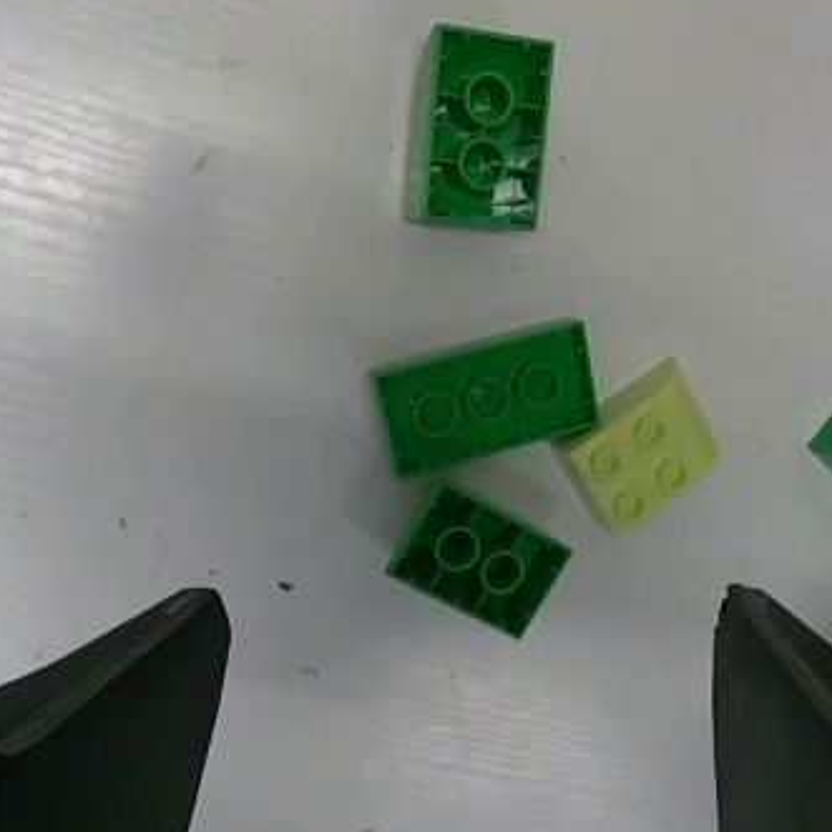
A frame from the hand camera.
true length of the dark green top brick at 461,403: 62 millimeters
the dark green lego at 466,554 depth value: 283 millimeters
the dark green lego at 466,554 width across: 31 millimeters
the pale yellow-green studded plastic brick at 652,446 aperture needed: 45 millimeters
